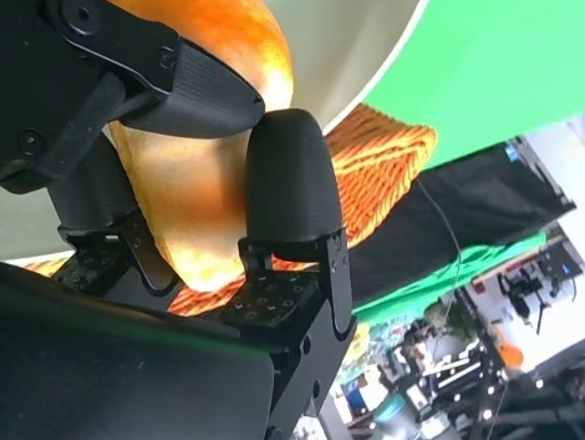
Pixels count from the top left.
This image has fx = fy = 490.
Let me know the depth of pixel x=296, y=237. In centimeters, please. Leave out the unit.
11.2
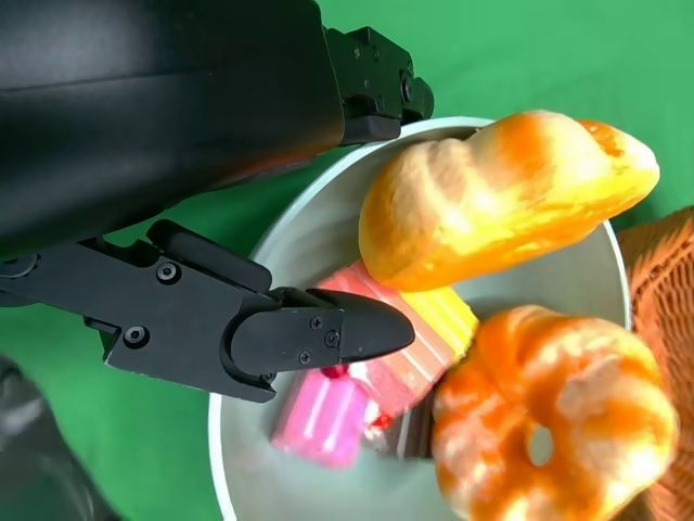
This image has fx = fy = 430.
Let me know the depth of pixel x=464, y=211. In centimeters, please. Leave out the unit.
14.3
